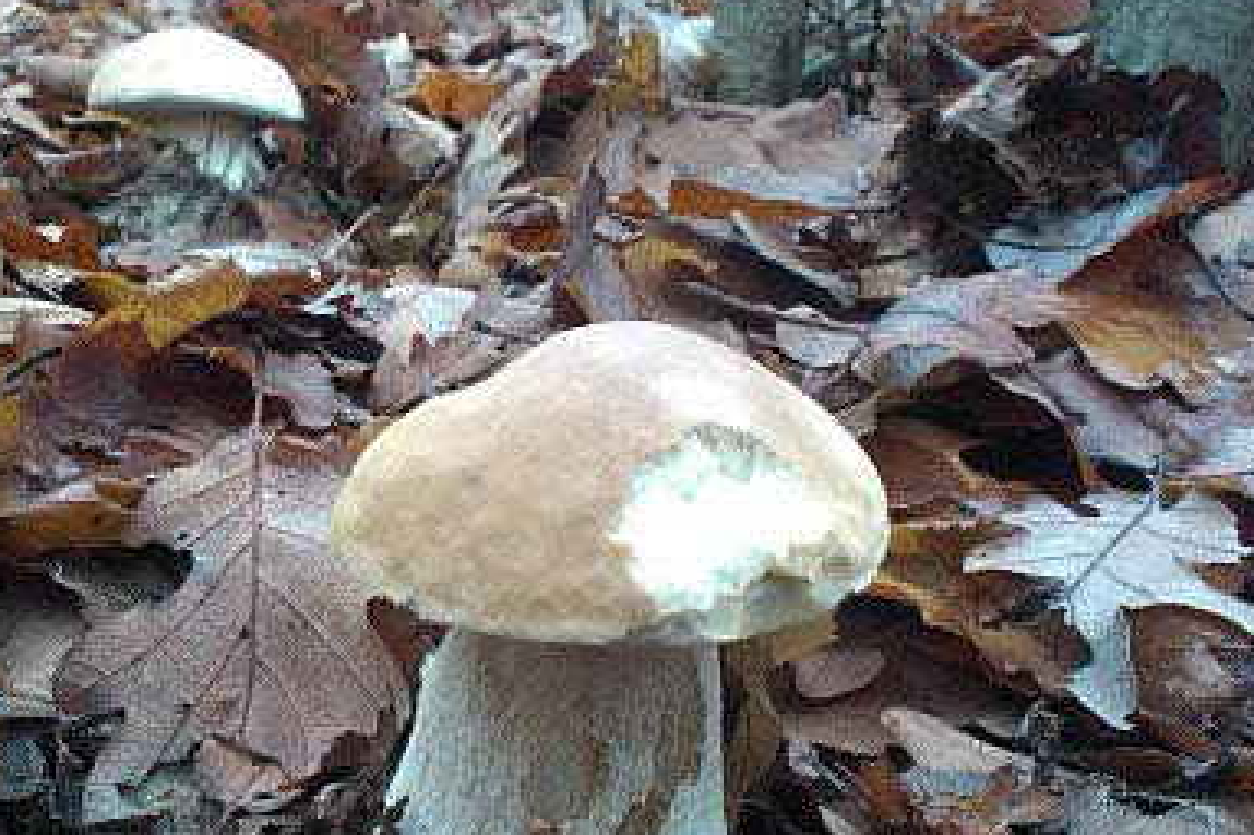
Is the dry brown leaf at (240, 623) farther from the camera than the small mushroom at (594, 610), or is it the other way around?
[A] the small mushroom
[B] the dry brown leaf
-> [B] the dry brown leaf
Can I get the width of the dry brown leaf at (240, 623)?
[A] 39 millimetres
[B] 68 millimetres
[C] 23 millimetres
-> [B] 68 millimetres
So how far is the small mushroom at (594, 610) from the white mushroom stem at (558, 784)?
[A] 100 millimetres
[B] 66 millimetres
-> [B] 66 millimetres
